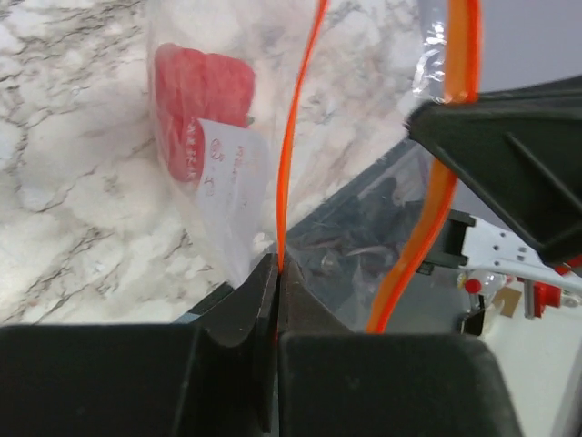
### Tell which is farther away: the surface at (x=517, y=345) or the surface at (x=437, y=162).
surface at (x=517, y=345)

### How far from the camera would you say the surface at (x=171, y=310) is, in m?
0.342

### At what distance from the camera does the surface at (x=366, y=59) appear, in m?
0.490

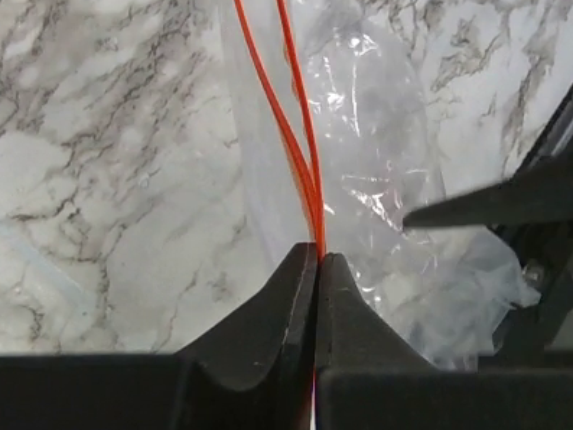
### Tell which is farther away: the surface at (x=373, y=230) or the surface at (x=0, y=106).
surface at (x=373, y=230)

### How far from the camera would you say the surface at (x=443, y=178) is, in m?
0.414

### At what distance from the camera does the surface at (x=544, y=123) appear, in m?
0.477

